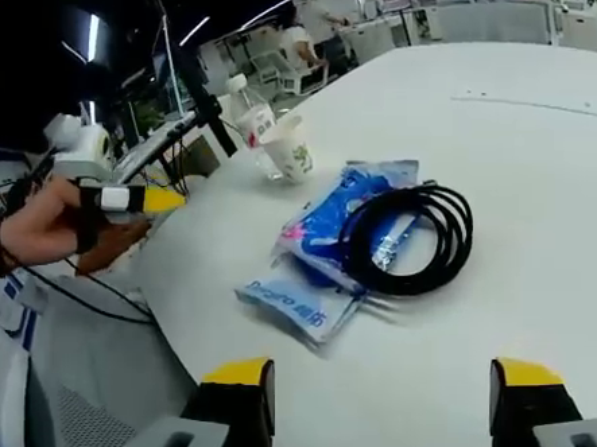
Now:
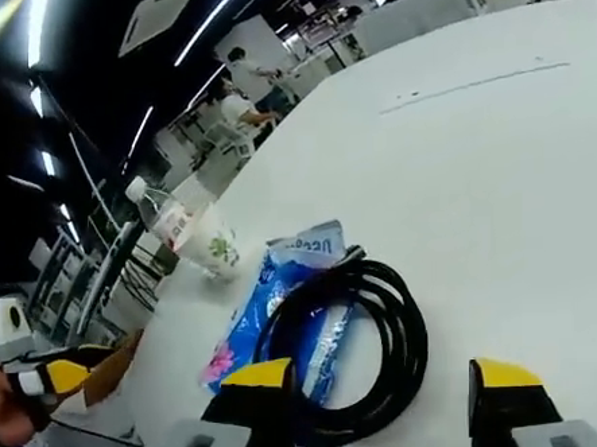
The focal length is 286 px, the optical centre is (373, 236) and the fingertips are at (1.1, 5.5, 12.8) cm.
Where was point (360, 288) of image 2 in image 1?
[429, 204]
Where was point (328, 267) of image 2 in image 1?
[408, 187]
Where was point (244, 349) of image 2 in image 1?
[321, 229]
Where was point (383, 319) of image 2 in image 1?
[441, 233]
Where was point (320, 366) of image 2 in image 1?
[386, 251]
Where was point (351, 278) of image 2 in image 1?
[423, 197]
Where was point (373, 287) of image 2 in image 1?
[440, 206]
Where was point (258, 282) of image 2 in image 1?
[338, 186]
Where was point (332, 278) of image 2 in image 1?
[407, 195]
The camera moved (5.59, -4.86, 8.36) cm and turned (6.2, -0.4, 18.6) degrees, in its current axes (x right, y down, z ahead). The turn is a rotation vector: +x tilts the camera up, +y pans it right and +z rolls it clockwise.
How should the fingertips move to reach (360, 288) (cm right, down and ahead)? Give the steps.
Match in image 1: (429, 204)
Lens distortion: small
Without the rotation = (429, 204) rotated by (-6.2, 0.4, -18.6) degrees = (422, 218)
Parallax in y = 218 - 288 = -70 px
Pixels from centre = 218 - 236 = -18 px
Depth = (focal length * move down - pixels from centre * move ahead) / parallax = (286 * (-4.86) - (-18) * 8.36) / (-70) = (-1389.96 - (-150.48)) / (-70) = -1239.48 / (-70) = 17.7 cm
Right of the camera = (x - centre x) * depth / focal length = (360 - 373) * 17.7 / 286 = -0.8 cm
Down from the camera = (y - centre y) * depth / focal length = (288 - 236) * 17.7 / 286 = 3.2 cm
From the fingertips = (right, down, depth) - fingertips = (-0.8, 3.2, 17.7) - (1.1, 5.5, 12.8) = (-1.9, -2.3, 4.9) cm
Would closing now pinch that exact spot? no
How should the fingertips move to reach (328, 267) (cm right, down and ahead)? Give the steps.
Match in image 1: (408, 187)
Lens distortion: small
Without the rotation = (408, 187) rotated by (-6.2, 0.4, -18.6) degrees = (397, 209)
Parallax in x = 397 - 328 = 69 px
Pixels from centre = 397 - 373 = 24 px
Depth = (focal length * move right - pixels from centre * move ahead) / parallax = (286 * 5.59 - 24 * 8.36) / 69 = (1598.74 - 200.64) / 69 = 1398.1 / 69 = 20.3 cm
Right of the camera = (x - centre x) * depth / focal length = (328 - 373) * 20.3 / 286 = -3.2 cm
Down from the camera = (y - centre y) * depth / focal length = (267 - 236) * 20.3 / 286 = 2.2 cm
From the fingertips = (right, down, depth) - fingertips = (-3.2, 2.2, 20.3) - (1.1, 5.5, 12.8) = (-4.3, -3.3, 7.5) cm
Would closing now pinch that exact spot? no
